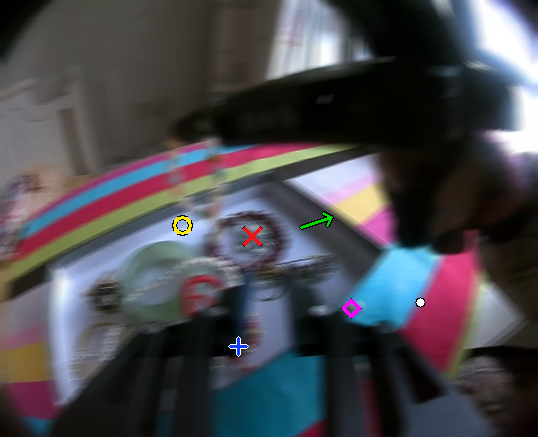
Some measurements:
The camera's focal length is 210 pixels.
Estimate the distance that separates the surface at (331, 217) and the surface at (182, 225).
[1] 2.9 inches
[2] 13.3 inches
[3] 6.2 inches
[3] 6.2 inches
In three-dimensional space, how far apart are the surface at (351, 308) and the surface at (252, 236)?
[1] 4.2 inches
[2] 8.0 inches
[1] 4.2 inches
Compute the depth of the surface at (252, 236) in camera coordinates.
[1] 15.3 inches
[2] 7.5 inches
[2] 7.5 inches
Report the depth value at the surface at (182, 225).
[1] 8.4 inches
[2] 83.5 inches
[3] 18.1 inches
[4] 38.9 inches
[1] 8.4 inches
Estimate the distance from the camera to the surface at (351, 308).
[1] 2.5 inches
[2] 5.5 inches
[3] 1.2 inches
[2] 5.5 inches
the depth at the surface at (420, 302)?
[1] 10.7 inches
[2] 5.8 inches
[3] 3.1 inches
[2] 5.8 inches
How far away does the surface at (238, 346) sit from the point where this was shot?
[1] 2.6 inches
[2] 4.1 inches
[1] 2.6 inches
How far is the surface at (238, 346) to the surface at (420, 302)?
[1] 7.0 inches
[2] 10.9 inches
[1] 7.0 inches
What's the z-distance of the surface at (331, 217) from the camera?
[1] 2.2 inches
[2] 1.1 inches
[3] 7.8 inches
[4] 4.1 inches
[3] 7.8 inches
